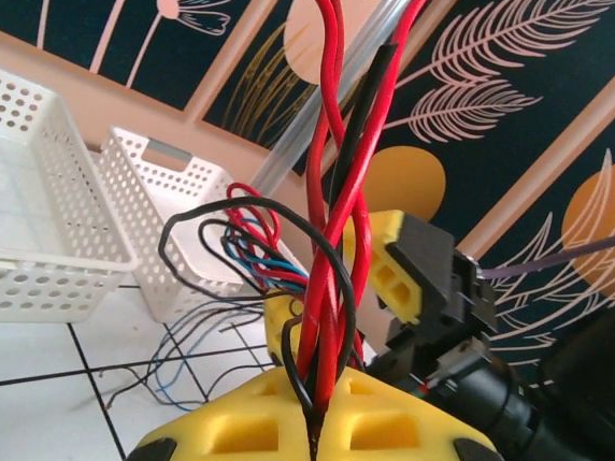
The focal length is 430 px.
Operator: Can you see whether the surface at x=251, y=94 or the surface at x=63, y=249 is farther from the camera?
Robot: the surface at x=251, y=94
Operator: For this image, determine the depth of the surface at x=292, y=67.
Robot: 81.7cm
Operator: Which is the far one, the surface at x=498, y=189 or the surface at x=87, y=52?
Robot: the surface at x=498, y=189
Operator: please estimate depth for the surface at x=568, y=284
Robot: 64.8cm
